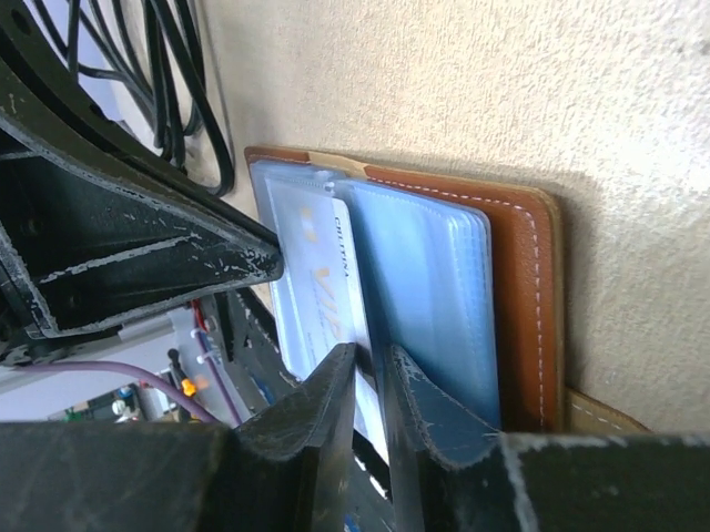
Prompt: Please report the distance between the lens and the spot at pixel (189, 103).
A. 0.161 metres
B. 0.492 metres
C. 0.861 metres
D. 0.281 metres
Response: D

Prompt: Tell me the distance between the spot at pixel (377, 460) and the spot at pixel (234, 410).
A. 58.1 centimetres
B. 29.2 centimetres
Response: B

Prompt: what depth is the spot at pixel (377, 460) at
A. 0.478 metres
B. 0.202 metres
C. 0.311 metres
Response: B

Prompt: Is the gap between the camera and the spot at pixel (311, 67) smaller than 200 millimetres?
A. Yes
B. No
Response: A

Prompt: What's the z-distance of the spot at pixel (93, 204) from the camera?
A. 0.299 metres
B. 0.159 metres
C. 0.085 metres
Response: B

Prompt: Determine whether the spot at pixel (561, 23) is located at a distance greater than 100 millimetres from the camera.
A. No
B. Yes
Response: A

